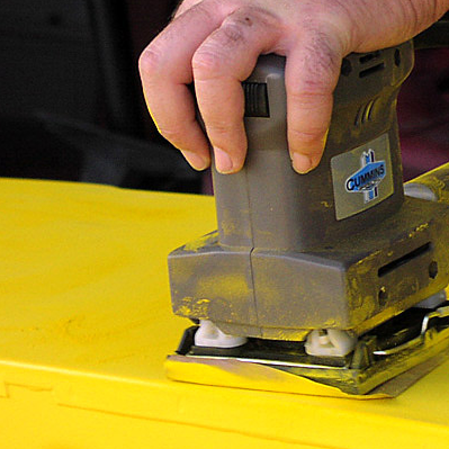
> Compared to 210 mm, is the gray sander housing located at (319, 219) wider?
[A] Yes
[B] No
B
